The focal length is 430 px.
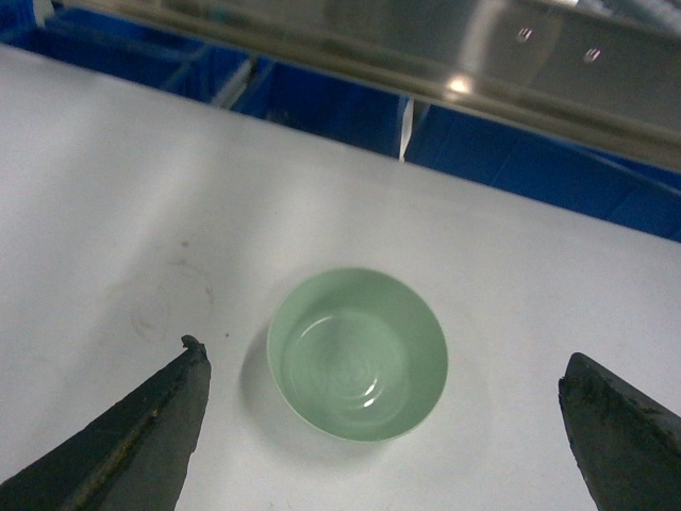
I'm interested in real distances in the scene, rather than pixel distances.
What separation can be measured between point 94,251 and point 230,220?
0.346 feet

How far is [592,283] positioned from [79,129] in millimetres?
505

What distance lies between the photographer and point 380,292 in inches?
12.47

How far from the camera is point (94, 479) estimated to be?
0.202 ft

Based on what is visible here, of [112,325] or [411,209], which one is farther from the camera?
[411,209]

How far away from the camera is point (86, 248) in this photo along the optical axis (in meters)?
0.32

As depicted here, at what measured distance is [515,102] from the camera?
37.3cm

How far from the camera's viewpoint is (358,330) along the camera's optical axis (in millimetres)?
327

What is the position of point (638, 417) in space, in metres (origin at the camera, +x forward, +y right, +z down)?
(0.077, 0.052, 0.028)

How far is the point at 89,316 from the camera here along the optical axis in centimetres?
29.5

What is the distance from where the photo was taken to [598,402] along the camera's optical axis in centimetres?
8.6

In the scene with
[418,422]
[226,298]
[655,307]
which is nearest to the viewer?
[418,422]

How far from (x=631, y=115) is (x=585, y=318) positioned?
0.18 meters

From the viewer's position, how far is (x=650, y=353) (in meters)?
0.38

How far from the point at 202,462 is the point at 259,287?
0.419 feet

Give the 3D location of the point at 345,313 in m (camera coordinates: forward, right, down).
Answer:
(0.331, -0.004, 0.037)

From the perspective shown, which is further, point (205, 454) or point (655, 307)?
point (655, 307)

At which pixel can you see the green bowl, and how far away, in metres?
(356, 352), 0.318 metres
